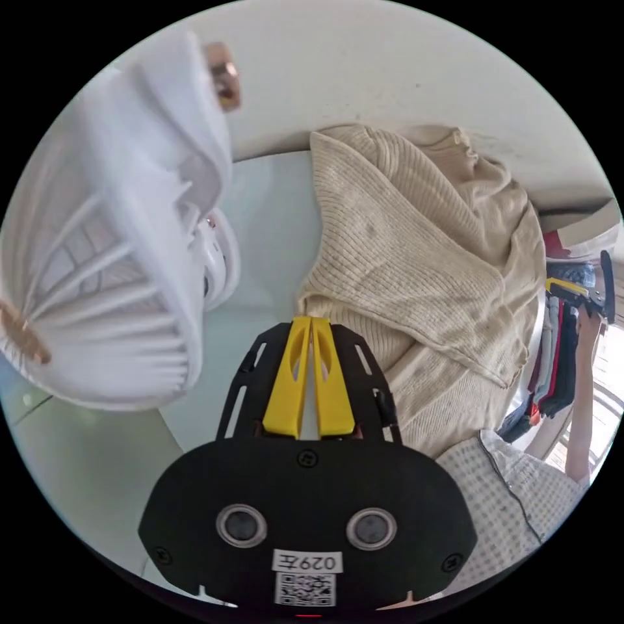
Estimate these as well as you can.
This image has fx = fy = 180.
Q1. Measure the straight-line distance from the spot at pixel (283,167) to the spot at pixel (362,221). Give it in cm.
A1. My estimate is 10.9 cm.

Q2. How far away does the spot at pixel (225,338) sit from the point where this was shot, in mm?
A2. 200 mm from the camera.

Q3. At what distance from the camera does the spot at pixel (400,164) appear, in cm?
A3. Estimated at 14.9 cm.

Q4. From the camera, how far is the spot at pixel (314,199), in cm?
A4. It's roughly 16.9 cm from the lens.

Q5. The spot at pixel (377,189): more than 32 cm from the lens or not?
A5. Nope

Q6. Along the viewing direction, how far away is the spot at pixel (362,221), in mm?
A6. Maybe 162 mm.

